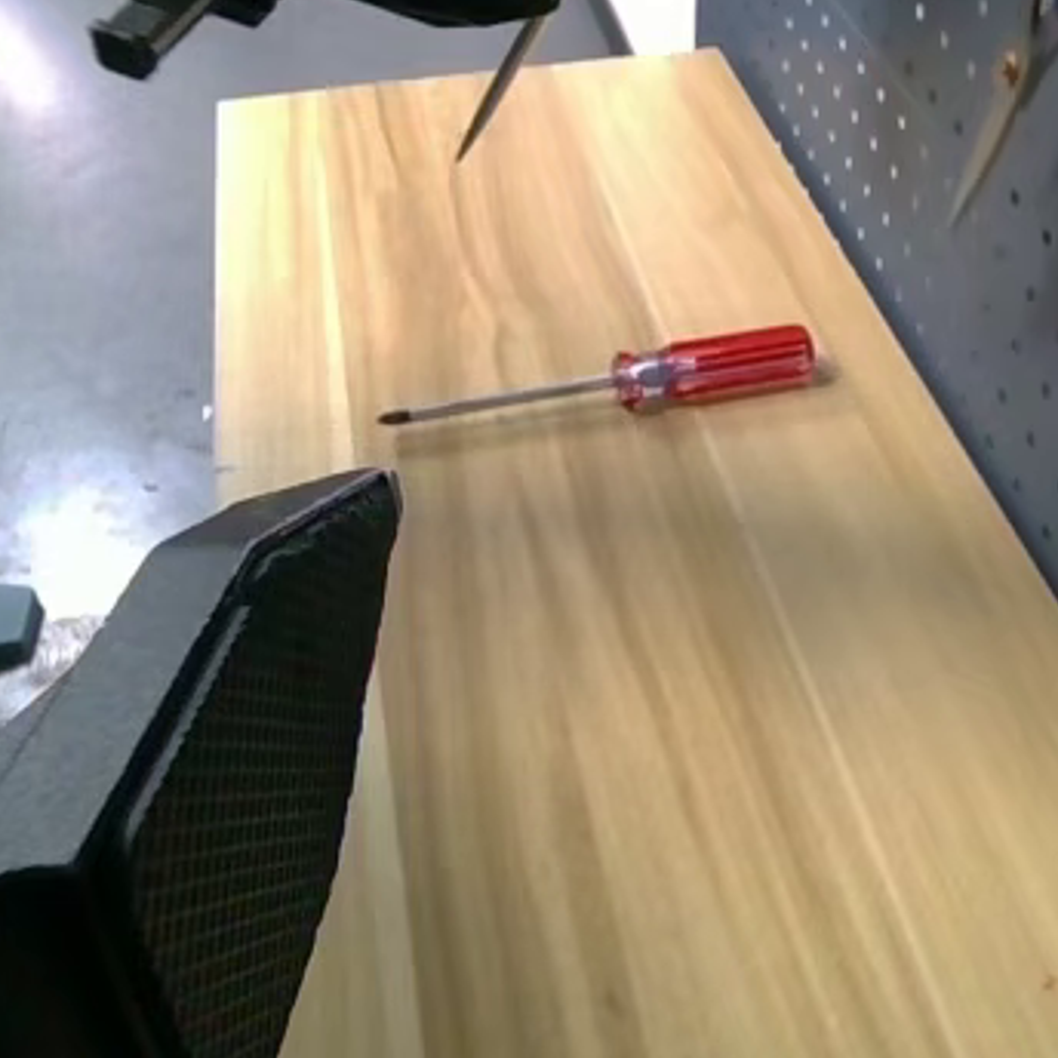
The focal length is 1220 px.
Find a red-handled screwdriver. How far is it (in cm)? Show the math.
Pixel: (764, 361)
Edge pixels: (379, 420), (814, 353)
Apparent span = sqrt((814 - 379)**2 + (420 - 353)**2) = 440 px
Physical span ~ 18.0 cm
Distance from the camera = focal length * physical span / apparent span = 1220 * 18.0 / 440 = 49.9 cm
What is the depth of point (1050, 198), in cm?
39.2
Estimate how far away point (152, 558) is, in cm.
7.8
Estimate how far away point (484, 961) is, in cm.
33.5
